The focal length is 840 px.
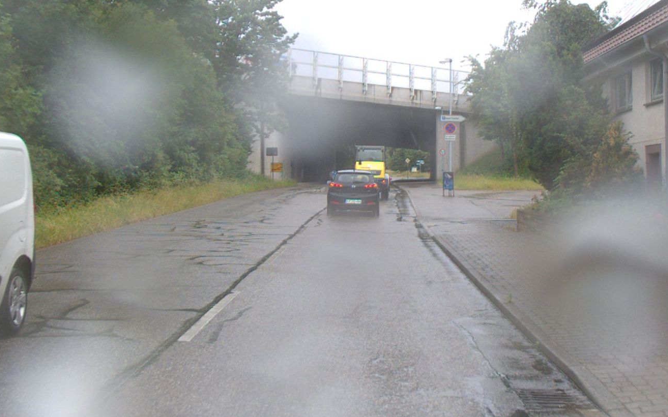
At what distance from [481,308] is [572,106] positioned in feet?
34.8

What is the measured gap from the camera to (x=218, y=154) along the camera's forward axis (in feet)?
157

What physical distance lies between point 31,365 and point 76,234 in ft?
38.7

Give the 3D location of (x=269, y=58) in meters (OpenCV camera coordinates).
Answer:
(-4.48, -9.90, 57.68)

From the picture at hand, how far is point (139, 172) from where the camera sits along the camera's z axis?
33.7m

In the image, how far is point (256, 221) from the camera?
2293 cm

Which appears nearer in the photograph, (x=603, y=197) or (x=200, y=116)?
(x=603, y=197)

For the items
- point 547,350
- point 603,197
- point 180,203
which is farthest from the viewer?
point 180,203

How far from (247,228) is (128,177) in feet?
41.8

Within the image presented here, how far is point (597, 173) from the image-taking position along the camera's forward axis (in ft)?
53.8

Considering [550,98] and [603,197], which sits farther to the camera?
[550,98]

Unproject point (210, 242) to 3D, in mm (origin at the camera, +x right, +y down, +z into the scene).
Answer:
(-2413, 634, 16505)

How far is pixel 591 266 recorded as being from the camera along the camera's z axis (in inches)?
466

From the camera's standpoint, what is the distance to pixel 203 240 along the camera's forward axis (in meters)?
17.1

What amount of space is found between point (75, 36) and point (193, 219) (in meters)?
8.62

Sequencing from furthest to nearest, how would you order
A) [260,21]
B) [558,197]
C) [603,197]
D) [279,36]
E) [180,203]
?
[279,36], [260,21], [180,203], [558,197], [603,197]

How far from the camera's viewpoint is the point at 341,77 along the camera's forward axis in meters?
73.8

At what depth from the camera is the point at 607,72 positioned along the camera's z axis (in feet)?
66.5

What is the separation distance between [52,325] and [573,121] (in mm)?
13443

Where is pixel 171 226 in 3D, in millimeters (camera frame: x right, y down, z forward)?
(-3952, 412, 20610)

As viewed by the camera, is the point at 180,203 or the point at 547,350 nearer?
the point at 547,350

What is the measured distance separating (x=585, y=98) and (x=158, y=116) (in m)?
17.7

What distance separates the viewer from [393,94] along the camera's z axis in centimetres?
7633
